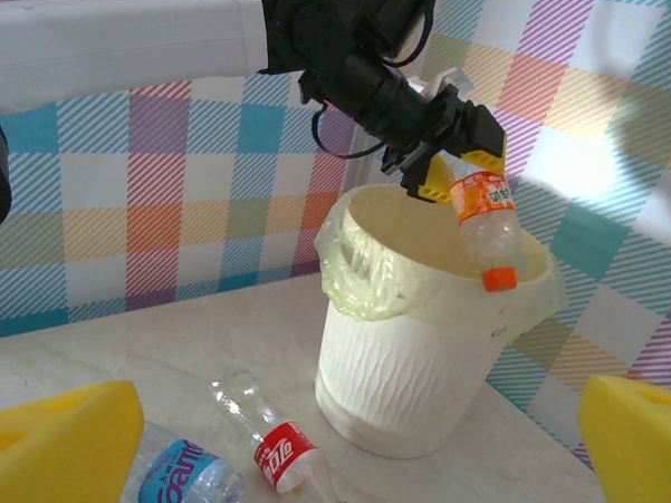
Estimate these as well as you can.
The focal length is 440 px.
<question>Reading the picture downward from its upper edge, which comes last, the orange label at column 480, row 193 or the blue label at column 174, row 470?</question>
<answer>the blue label</answer>
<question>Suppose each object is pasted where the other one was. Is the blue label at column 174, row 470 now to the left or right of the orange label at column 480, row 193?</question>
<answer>right</answer>
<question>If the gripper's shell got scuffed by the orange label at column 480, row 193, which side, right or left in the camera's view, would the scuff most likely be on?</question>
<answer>right</answer>
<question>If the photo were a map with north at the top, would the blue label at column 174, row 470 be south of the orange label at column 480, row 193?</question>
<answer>yes</answer>
